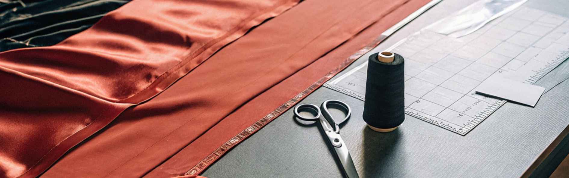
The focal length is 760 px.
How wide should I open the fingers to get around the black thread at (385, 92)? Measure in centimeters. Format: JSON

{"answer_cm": 6.0}

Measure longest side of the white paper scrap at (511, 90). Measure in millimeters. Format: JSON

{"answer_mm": 108}

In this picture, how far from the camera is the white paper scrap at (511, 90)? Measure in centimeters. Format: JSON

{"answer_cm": 130.0}

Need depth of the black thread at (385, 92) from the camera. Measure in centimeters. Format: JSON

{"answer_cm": 116.8}

